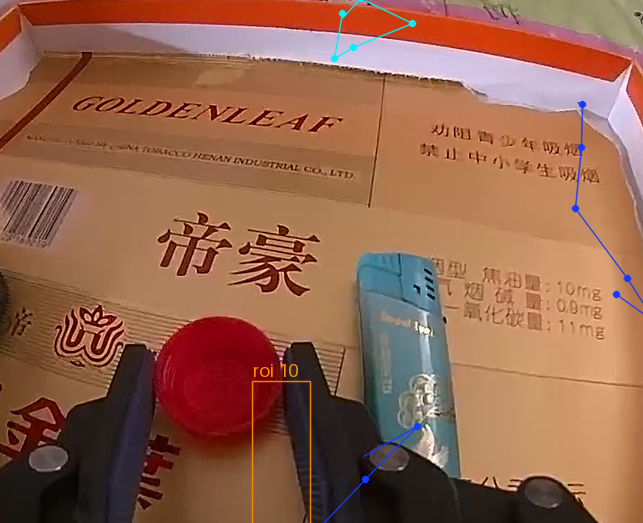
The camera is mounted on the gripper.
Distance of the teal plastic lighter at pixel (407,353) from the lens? Approx. 4.9 inches
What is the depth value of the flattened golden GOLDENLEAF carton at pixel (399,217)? Approx. 6.5 inches
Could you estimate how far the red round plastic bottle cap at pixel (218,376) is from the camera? Approx. 4.9 inches
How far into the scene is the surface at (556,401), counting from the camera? Approx. 5.2 inches
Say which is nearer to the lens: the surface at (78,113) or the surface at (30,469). The surface at (30,469)
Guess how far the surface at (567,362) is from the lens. Approx. 5.4 inches
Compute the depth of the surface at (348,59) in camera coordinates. Approx. 8.5 inches
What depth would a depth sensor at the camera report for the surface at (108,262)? Approx. 5.9 inches
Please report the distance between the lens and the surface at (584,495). Approx. 4.6 inches
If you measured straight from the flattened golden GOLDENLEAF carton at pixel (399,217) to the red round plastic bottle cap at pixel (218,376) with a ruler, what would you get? Approx. 3.0 inches
